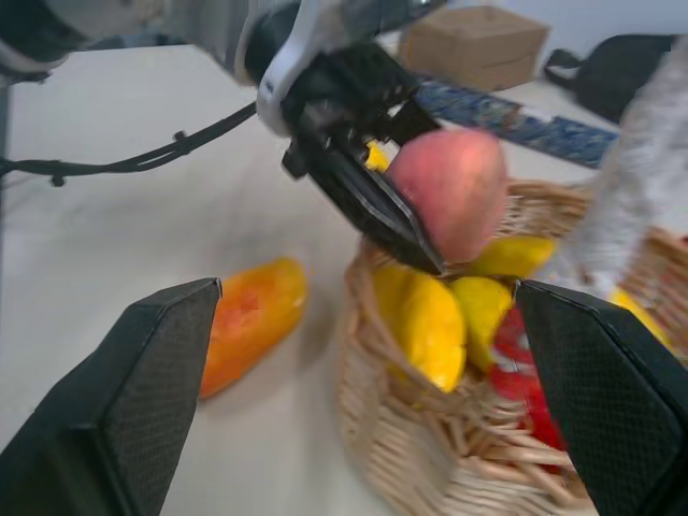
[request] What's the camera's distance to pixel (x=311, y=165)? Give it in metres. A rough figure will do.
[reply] 0.18
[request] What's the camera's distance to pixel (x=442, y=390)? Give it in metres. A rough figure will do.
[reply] 0.16
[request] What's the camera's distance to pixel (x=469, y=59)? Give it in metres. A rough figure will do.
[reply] 0.57
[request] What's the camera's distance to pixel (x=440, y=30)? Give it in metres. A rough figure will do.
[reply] 0.58
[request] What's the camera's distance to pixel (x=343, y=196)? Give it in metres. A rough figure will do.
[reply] 0.18
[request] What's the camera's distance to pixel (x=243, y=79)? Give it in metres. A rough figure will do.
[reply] 0.21
